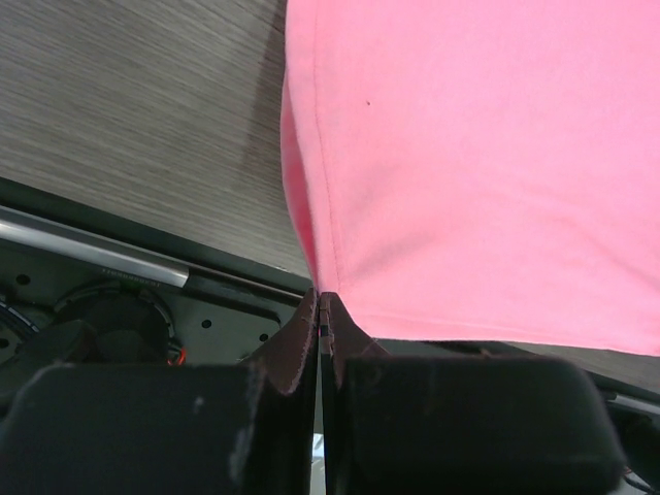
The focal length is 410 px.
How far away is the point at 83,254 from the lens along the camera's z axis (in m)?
0.225

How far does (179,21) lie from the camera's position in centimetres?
20.2

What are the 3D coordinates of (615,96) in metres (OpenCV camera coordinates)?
(0.212, -0.114, 0.299)

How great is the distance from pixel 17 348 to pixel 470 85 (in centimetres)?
31.5

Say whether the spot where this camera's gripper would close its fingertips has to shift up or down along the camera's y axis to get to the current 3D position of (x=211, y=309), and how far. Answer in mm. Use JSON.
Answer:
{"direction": "down", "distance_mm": 21}

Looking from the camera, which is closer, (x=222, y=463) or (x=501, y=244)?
(x=222, y=463)

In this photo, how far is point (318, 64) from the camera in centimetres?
22.9

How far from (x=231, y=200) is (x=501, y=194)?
19.3cm

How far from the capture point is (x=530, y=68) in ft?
0.878

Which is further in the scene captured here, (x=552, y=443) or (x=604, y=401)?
(x=604, y=401)

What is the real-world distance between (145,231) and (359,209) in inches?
5.15

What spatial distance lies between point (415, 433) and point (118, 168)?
0.230 m

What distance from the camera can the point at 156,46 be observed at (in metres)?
0.202

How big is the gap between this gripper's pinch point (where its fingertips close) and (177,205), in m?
0.128

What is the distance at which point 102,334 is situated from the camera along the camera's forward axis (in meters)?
0.172

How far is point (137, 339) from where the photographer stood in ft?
0.498

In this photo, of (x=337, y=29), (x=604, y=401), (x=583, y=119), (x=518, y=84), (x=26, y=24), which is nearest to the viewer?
(x=26, y=24)

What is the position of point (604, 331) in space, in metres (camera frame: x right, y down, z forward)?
(0.256, 0.077, 0.375)

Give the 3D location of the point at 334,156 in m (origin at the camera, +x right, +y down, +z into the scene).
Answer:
(0.002, -0.057, 0.248)

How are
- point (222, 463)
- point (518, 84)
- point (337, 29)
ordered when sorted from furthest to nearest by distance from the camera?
point (518, 84)
point (337, 29)
point (222, 463)

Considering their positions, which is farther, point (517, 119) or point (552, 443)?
point (517, 119)

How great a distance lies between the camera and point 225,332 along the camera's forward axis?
0.886 ft

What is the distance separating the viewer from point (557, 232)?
1.075ft

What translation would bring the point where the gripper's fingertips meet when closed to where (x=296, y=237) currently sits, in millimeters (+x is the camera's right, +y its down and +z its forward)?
(-19, -26, 116)

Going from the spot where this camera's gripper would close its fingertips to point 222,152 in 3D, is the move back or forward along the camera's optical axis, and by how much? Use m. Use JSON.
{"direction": "forward", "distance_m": 0.082}

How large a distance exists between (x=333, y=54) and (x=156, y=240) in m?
0.150

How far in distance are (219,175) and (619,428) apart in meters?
0.563
